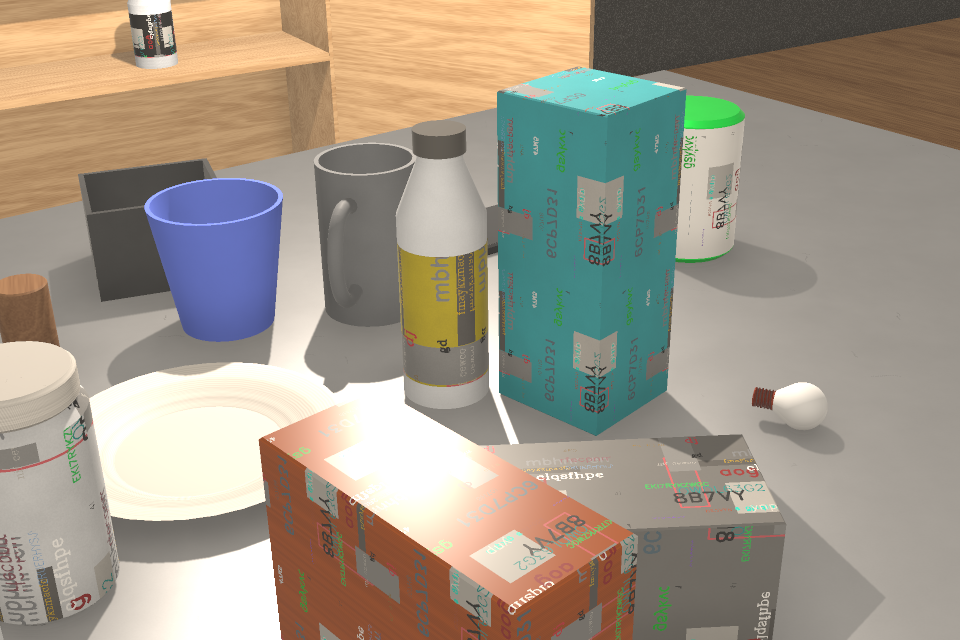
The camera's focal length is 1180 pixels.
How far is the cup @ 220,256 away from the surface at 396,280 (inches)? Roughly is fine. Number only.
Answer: 5
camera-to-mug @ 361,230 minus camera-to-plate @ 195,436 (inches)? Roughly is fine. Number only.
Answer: 4
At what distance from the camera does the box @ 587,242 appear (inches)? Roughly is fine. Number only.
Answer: 24
